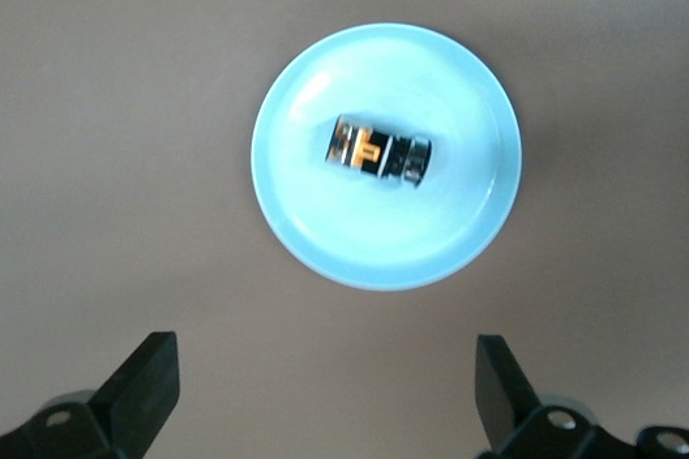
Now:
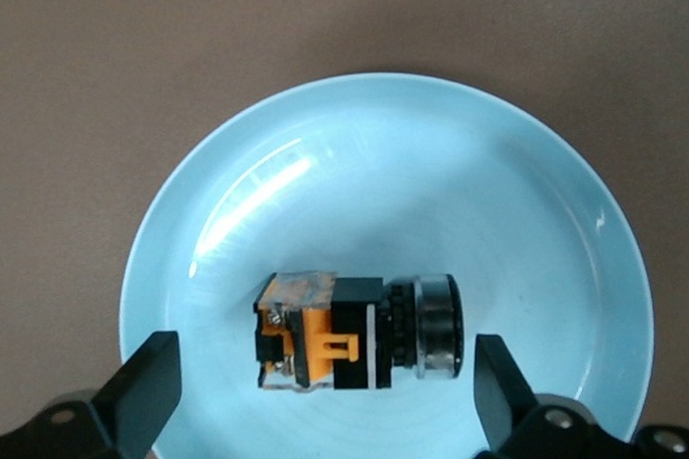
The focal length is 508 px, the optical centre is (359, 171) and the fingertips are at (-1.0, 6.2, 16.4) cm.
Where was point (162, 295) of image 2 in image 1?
[279, 112]
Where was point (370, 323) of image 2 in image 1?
[388, 145]
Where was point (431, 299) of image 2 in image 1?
[417, 148]
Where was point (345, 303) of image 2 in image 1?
[379, 133]
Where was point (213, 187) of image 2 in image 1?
[314, 67]
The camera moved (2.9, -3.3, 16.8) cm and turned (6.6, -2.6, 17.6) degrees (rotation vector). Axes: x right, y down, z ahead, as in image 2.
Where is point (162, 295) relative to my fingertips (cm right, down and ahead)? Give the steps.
In image 1: (279, 112)
Lens distortion: small
Corrected for the turn = (279, 112) rotated by (-6.6, 2.6, -17.6) degrees = (297, 193)
Shift in x = 297 - 162 = 135 px
Pixels from centre = 297 - 359 = -62 px
Depth = (focal length * move right - pixels from centre * move ahead) / shift = (508 * 2.9 - (-62) * 16.8) / 135 = (1473.2 - (-1041.6)) / 135 = 2514.8 / 135 = 18.6 cm
Right of the camera = (x - centre x) * depth / focal length = (162 - 359) * 18.6 / 508 = -7.2 cm
Down from the camera = (y - centre y) * depth / focal length = (295 - 171) * 18.6 / 508 = 4.5 cm
From the fingertips = (right, down, depth) - fingertips = (-7.2, 4.5, 18.6) - (-1.0, 6.2, 16.4) = (-6.2, -1.7, 2.2) cm
Between the fingers? no
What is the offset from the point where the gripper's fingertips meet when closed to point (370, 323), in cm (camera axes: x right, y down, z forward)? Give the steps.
In image 1: (388, 145)
Lens distortion: small
Corrected for the turn = (388, 145) rotated by (-6.6, 2.6, -17.6) degrees = (411, 192)
Shift in y = 192 - 323 = -131 px
Pixels from centre = 192 - 171 = 21 px
Depth = (focal length * move down - pixels from centre * move ahead) / shift = (508 * (-3.3) - 21 * 16.8) / (-131) = (-1676.4 - 352.8) / (-131) = -2029.2 / (-131) = 15.5 cm
Right of the camera = (x - centre x) * depth / focal length = (370 - 359) * 15.5 / 508 = 0.3 cm
Down from the camera = (y - centre y) * depth / focal length = (323 - 171) * 15.5 / 508 = 4.6 cm
From the fingertips = (right, down, depth) - fingertips = (0.3, 4.6, 15.5) - (-1.0, 6.2, 16.4) = (1.3, -1.6, -0.9) cm
Between the fingers? maybe
